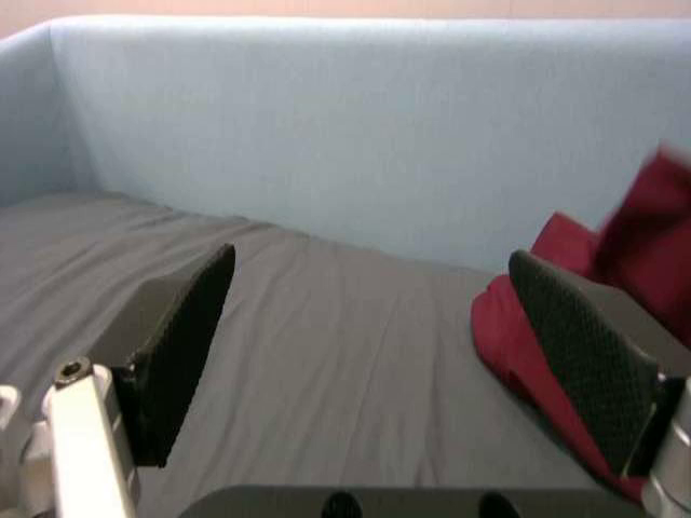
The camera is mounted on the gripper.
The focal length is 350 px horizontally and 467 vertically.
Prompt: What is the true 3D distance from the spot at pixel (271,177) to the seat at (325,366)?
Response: Approx. 51.4cm

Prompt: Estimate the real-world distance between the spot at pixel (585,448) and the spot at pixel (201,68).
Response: Approx. 91.3cm

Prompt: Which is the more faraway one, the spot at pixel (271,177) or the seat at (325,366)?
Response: The spot at pixel (271,177)

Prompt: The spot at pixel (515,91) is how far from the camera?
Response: Approx. 65.5cm

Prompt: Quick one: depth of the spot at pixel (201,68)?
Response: Approx. 85.3cm

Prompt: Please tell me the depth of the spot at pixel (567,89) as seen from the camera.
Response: Approx. 62.8cm

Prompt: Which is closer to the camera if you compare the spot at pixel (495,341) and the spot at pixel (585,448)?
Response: The spot at pixel (585,448)

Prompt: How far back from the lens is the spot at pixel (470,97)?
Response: Approx. 68.1cm

